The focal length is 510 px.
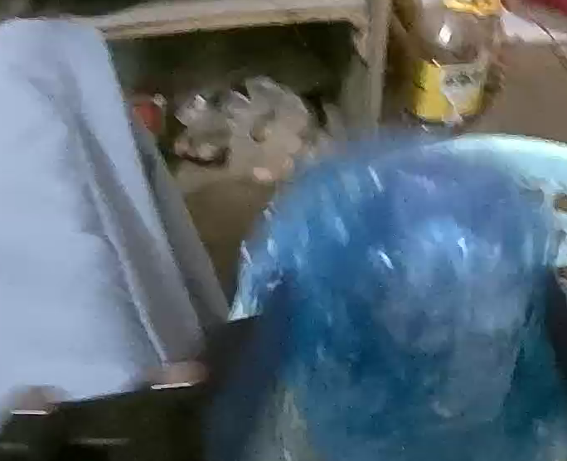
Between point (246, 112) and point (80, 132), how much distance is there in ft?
1.848

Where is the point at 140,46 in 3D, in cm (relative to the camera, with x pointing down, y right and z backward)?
(-31.7, -27.3, -86.4)

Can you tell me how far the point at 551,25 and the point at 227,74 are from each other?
0.943 metres

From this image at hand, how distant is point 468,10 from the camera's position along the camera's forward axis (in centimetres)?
82.6

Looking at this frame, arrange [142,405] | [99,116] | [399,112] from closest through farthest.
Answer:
[142,405] → [99,116] → [399,112]

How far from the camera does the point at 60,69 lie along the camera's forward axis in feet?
1.135

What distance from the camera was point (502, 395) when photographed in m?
0.113

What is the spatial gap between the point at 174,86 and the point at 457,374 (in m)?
0.849

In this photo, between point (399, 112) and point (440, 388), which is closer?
point (440, 388)

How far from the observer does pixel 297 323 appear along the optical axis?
12.0 cm

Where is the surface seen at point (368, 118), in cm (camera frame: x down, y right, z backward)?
(-17.8, 13.4, -79.4)

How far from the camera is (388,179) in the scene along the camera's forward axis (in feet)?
0.371

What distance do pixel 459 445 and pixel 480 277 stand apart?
0.053 meters

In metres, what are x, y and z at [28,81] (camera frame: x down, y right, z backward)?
(-0.093, -0.186, -0.319)

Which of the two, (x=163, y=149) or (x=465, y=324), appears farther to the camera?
(x=163, y=149)

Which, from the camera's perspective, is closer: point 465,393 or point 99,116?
point 465,393

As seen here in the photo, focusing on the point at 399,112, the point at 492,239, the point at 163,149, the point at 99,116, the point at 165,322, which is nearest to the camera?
the point at 492,239

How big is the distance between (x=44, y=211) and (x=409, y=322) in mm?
202

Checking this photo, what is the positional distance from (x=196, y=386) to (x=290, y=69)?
2.938 feet

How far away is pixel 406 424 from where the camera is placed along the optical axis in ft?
0.403

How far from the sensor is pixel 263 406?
93mm

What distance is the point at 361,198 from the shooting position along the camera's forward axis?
11.3cm

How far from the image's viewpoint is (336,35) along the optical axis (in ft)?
2.766
